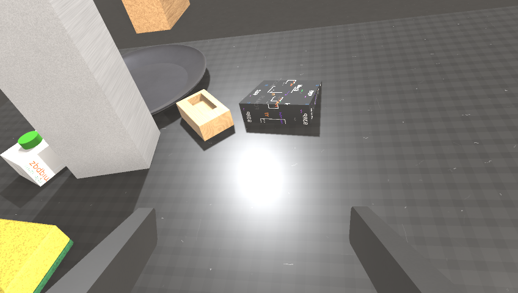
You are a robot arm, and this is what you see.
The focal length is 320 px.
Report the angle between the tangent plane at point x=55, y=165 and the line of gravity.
~0 deg
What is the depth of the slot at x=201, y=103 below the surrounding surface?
~10 millimetres
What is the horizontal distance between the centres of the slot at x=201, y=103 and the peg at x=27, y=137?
~225 millimetres
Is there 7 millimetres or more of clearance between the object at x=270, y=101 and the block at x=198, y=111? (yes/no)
Yes
